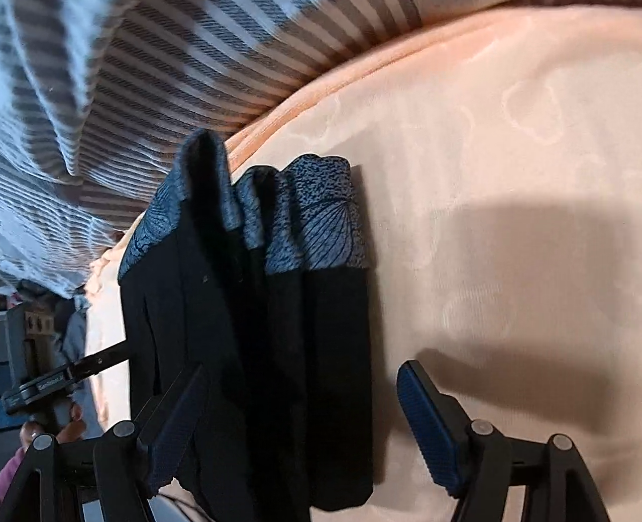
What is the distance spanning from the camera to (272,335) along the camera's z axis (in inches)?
5.28

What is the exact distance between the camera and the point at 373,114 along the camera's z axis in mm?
168

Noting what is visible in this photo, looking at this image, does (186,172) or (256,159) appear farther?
(256,159)

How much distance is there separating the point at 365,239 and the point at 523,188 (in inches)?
3.46

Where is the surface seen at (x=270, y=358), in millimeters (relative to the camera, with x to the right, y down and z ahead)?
(-23, 43, 132)

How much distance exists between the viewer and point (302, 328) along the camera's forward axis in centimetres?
13.4

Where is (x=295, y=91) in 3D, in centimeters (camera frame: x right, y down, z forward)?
(-1.8, -13.1, 21.3)

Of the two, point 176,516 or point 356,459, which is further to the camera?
point 176,516

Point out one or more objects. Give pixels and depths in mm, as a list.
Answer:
- pants [259,345]: 131 mm
- waistband [325,224]: 144 mm

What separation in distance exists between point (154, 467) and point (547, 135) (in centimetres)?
18.8

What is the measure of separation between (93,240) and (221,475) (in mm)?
437

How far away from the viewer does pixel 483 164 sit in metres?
0.127

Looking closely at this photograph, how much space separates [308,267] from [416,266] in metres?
0.054

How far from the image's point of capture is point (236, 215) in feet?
0.451

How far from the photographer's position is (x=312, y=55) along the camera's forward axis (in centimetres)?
17.3

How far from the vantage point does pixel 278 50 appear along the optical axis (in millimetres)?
161

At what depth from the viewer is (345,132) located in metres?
0.182

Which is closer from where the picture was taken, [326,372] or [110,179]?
[326,372]
